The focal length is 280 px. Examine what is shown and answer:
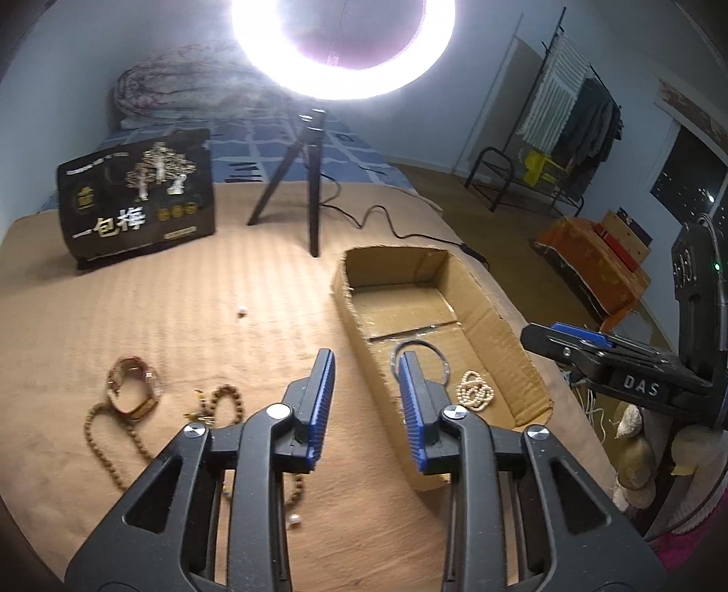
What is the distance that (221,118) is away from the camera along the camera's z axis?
812 millimetres

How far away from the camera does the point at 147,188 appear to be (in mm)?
265

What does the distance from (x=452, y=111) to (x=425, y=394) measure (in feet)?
6.969

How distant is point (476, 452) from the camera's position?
0.202 ft

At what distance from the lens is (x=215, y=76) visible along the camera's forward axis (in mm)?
678

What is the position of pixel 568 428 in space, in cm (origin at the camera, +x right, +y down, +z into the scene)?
(30.1, 20.8, 29.2)

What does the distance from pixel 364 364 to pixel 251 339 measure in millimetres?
119

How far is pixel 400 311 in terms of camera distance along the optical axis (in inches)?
13.87

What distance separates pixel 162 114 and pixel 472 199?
1.857 m

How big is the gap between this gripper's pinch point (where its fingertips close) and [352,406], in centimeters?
14.8

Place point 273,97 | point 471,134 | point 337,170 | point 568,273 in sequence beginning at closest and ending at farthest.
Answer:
1. point 337,170
2. point 273,97
3. point 568,273
4. point 471,134

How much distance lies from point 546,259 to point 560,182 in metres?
1.019

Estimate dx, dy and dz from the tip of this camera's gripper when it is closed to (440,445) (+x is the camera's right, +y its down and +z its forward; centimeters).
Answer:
(2.2, 1.1, -6.0)

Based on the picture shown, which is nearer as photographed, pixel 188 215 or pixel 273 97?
pixel 188 215

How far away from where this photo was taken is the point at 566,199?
6.524 ft

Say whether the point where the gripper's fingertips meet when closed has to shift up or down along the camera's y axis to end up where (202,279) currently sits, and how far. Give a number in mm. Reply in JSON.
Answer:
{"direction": "up", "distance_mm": 44}

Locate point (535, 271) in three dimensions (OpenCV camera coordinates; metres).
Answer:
(0.935, -0.088, 1.328)

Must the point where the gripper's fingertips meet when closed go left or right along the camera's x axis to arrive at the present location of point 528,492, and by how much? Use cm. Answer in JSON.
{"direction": "right", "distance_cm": 4.4}

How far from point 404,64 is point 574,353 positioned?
1.157ft

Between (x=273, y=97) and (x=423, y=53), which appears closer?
(x=423, y=53)

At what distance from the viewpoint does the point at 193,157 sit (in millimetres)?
290

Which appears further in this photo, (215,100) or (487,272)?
(215,100)

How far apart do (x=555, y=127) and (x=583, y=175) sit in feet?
1.923

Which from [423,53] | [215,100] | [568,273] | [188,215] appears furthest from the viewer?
[568,273]

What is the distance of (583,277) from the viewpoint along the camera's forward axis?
124.5 centimetres

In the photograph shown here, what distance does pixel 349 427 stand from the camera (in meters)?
0.238

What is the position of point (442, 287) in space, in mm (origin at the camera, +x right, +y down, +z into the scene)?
(112, 0, 396)
